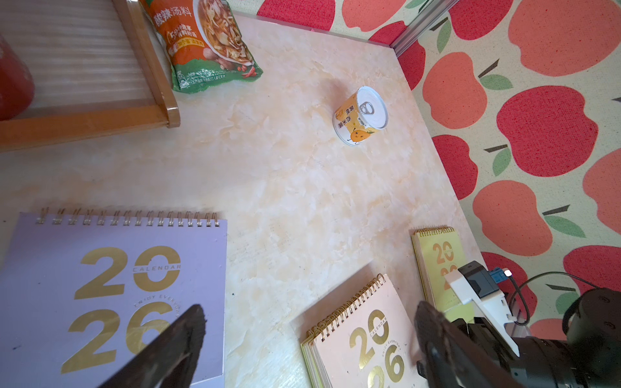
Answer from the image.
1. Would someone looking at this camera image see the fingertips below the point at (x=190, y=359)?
No.
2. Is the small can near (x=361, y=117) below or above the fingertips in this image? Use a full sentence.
In the image, the small can near (x=361, y=117) is above the fingertips.
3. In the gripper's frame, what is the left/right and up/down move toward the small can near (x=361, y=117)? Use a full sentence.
The alignment correction needed for the small can near (x=361, y=117) in gripper coordinates is 9 centimetres right and 3 centimetres up.
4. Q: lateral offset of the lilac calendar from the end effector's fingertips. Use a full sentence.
The sideways correction needed to align the end effector with the lilac calendar is 17 centimetres left.
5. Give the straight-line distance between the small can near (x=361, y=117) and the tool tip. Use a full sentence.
The small can near (x=361, y=117) sits 31 centimetres from the gripper's fingertips.
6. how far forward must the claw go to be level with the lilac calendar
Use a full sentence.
The remaining forward travel before the fingers are even with the lilac calendar is 6 centimetres.
